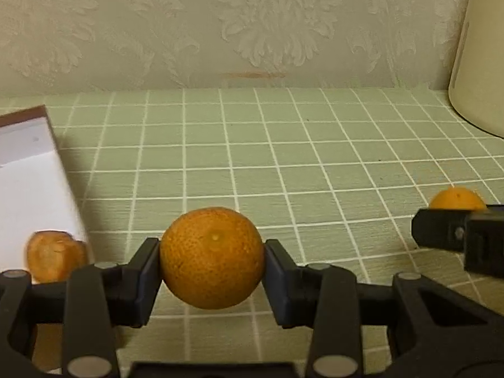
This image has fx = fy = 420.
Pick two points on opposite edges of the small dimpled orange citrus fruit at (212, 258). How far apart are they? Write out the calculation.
Actual size ≈ 3.6 cm
Opposite edges: (212, 206), (212, 310)
Size in the image = 310 - 206 = 104 px
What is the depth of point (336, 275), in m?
0.097
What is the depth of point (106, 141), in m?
0.365
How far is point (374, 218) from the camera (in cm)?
28.5
